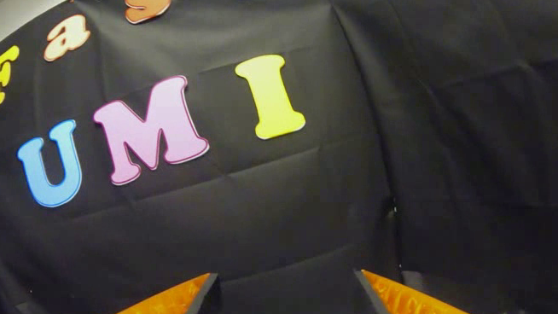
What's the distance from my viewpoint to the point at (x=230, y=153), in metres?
0.854 meters
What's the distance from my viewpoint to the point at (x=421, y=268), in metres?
0.832 meters
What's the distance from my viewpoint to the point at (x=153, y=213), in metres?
0.821 meters
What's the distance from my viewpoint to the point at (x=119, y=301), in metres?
0.798 meters
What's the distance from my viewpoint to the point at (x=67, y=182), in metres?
0.776 meters
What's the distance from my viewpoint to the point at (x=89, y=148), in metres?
0.793 meters
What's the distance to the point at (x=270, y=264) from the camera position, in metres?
0.875 meters
